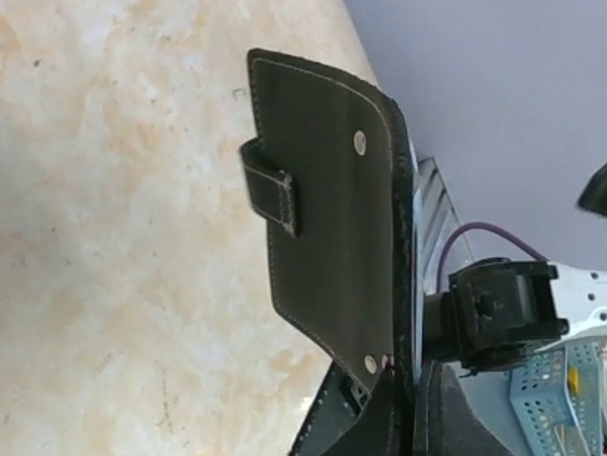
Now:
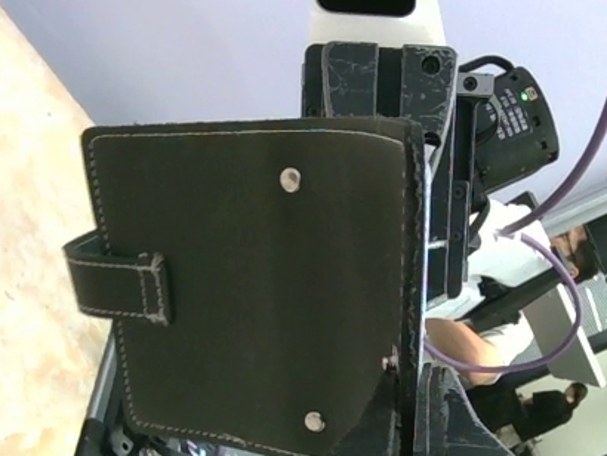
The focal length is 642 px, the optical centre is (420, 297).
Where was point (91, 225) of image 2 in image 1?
hidden
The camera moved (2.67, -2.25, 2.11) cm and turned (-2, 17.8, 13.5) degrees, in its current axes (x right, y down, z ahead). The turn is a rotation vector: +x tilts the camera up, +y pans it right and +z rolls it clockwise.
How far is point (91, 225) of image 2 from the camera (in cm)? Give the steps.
In image 1: hidden, so can't triangulate
Depth by eye ≈ 54.7 cm
